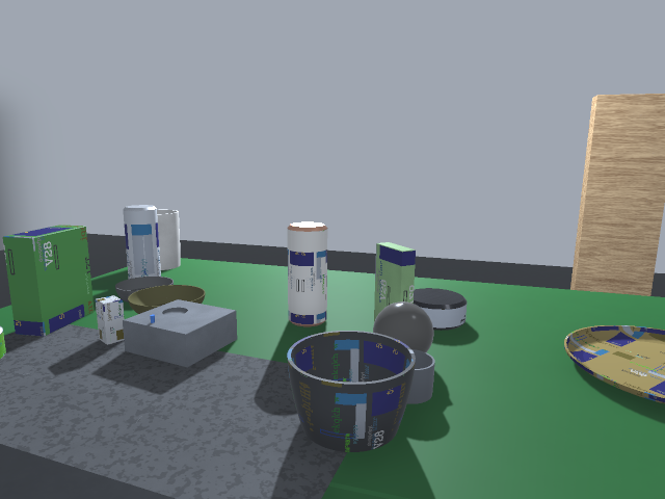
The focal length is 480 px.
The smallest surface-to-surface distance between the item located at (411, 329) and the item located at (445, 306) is 6.9cm.
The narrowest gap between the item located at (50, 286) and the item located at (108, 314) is 7.1cm.
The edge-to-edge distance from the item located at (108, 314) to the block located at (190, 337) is 2.5cm.
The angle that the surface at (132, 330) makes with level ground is 90 deg.
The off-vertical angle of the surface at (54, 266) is 0 deg.
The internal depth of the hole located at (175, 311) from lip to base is 0.4cm.
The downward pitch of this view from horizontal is 12 deg.
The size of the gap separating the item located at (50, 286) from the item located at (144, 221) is 13.0cm.
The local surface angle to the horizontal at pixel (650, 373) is 0 deg.
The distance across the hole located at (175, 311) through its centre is 3.0cm.
